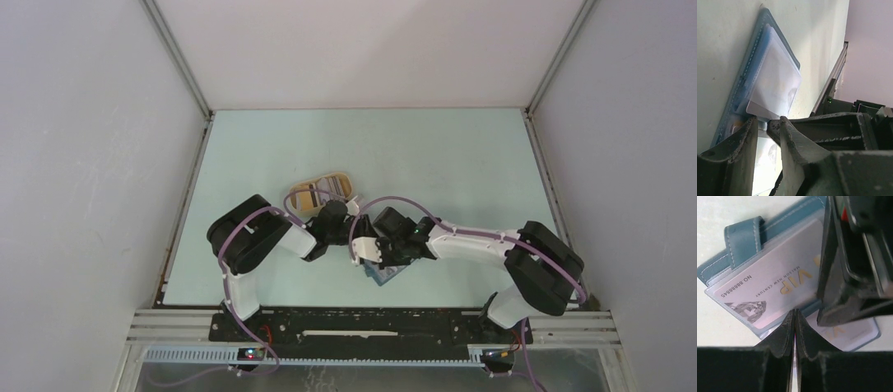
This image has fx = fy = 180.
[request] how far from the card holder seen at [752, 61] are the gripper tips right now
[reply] Around 52 millimeters.
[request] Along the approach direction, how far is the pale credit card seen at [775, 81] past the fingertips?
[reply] Around 27 millimeters.
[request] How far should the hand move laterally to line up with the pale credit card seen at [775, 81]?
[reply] Right by 7 millimeters.
